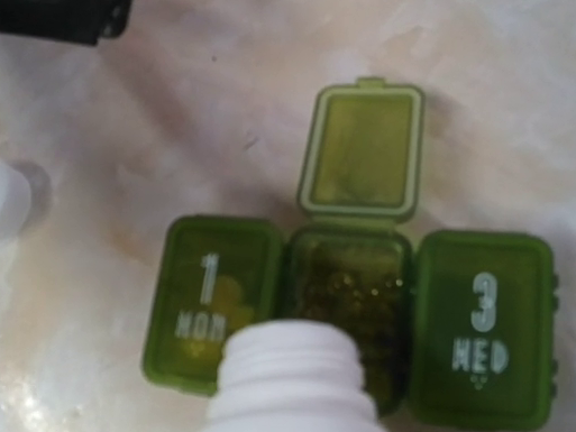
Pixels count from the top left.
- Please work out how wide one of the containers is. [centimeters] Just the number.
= 2.8
